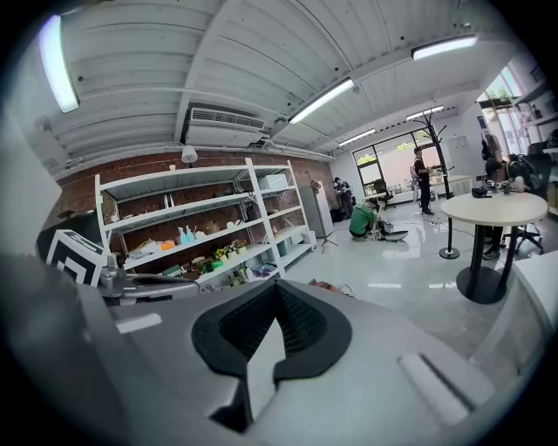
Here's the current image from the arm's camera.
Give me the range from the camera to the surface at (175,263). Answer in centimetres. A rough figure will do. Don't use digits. one hundred sixty centimetres
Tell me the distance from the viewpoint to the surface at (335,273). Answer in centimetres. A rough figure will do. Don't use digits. one hundred sixty-seven centimetres
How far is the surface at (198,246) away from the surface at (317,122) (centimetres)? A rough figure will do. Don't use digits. three hundred seventy-three centimetres
